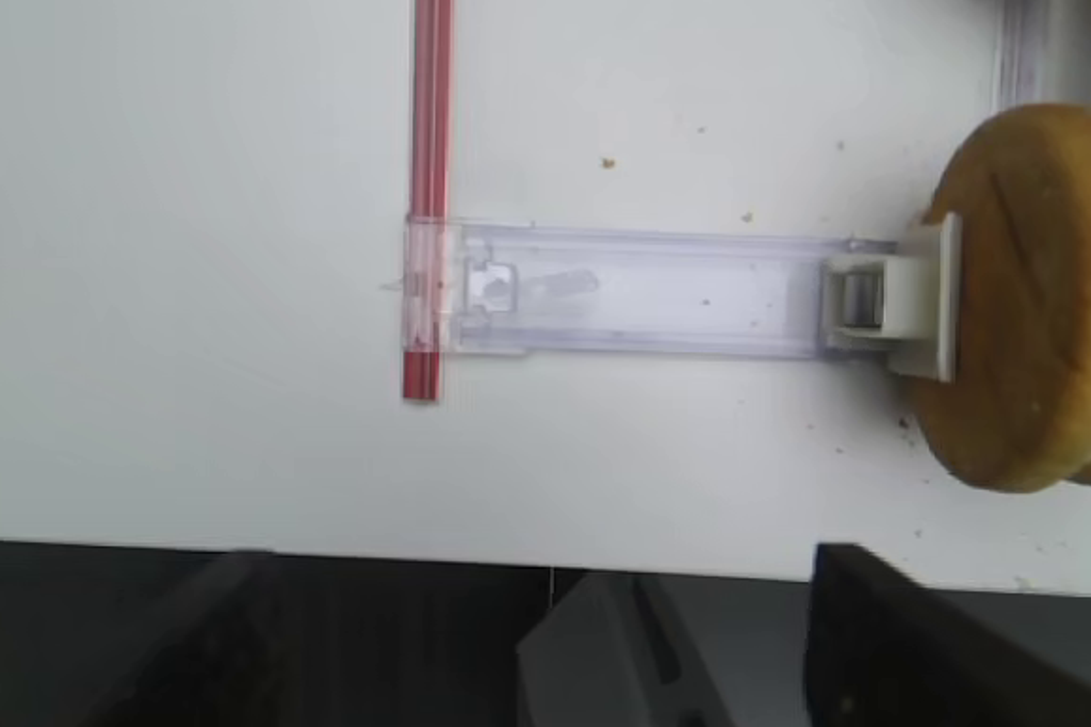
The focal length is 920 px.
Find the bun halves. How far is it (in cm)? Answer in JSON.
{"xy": [1035, 302], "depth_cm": 19.4}
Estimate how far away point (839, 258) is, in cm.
26.2
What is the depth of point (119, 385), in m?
0.271
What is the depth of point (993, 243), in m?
0.210
